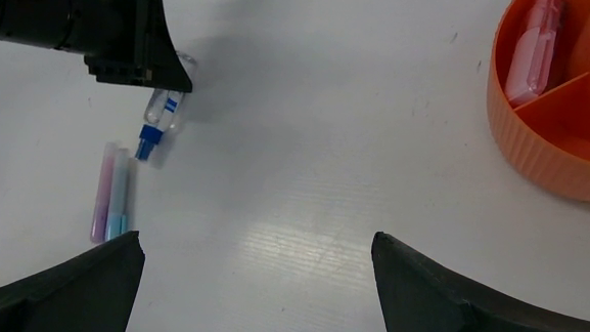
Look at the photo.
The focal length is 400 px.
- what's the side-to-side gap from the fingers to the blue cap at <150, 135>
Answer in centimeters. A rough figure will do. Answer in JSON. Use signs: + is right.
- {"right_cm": -13}
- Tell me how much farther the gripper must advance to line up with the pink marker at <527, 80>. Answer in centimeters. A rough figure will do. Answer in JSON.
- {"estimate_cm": 12}
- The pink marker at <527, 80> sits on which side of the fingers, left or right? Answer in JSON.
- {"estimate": "right"}
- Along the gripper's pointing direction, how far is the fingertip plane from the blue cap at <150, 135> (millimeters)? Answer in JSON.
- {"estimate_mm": 244}
